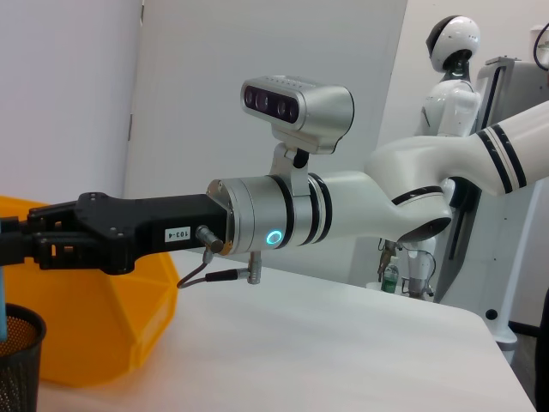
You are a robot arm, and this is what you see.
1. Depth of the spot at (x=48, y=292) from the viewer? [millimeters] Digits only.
421
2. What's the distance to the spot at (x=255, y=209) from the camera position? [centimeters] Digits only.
42.6
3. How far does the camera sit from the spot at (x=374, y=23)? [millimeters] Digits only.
790
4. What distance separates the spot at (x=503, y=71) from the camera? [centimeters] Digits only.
189.0
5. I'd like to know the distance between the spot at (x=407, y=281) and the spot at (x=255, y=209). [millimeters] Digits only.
1627
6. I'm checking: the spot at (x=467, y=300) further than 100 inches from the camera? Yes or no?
No
